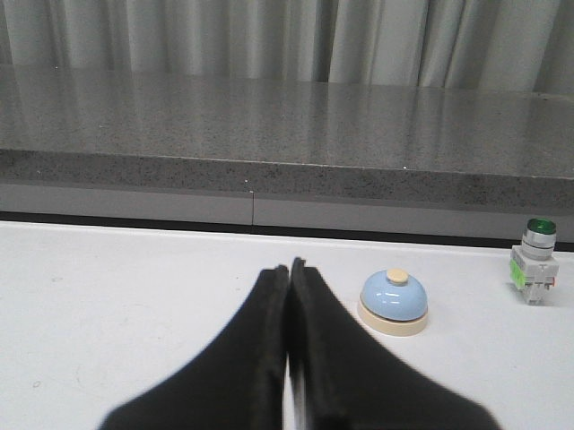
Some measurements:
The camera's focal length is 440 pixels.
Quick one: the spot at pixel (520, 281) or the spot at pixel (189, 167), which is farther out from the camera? spot at pixel (189, 167)
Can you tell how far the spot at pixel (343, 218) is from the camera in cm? 54.4
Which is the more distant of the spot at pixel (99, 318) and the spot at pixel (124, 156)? spot at pixel (124, 156)
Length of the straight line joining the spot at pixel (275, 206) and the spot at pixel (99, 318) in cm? 23.3
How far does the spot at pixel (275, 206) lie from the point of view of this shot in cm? 54.1
